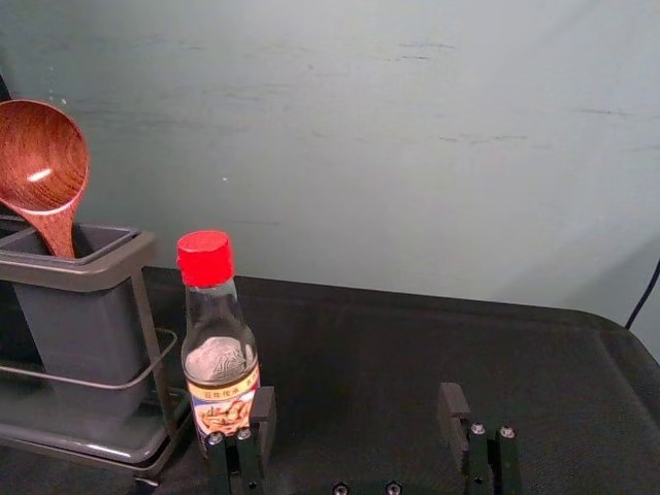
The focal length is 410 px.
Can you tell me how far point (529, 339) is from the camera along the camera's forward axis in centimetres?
43.8

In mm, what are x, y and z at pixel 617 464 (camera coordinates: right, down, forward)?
(227, 171, 318)

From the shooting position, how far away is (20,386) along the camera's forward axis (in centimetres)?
33.8

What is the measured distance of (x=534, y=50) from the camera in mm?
630

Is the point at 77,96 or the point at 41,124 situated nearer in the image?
the point at 41,124

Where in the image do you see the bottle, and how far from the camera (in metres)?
(219,356), 0.251 metres

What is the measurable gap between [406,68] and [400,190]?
21.5 cm

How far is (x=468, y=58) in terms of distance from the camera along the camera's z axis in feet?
2.136

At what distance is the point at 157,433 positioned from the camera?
0.307m

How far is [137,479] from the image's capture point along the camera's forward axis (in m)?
0.296

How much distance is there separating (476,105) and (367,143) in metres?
0.196

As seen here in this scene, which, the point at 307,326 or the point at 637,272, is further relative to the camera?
the point at 637,272

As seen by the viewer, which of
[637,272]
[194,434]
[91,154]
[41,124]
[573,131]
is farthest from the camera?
[91,154]

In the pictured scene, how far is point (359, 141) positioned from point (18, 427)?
0.623 m

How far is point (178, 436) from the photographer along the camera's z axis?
32.6 cm

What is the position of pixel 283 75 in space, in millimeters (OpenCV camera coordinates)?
(-82, -305, 714)

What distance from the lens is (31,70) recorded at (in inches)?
31.10

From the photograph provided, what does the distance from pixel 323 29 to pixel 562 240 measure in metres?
0.580
